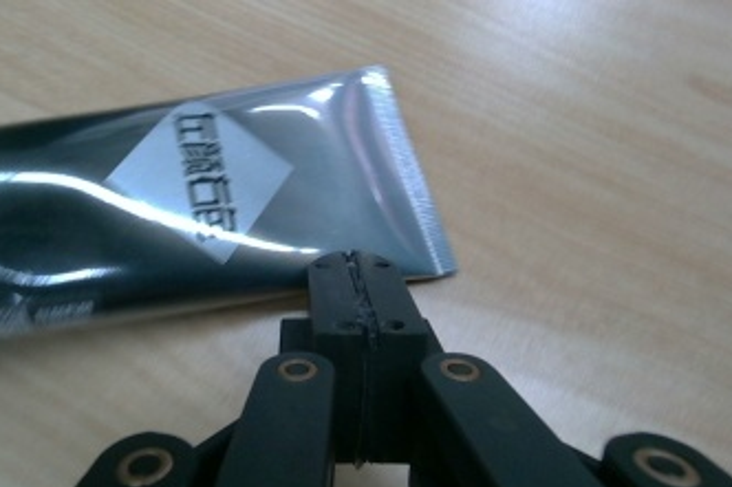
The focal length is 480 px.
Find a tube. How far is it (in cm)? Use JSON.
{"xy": [27, 225], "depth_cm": 9.6}
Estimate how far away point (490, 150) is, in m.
0.132
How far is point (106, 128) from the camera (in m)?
0.106
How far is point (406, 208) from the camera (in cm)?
12.1
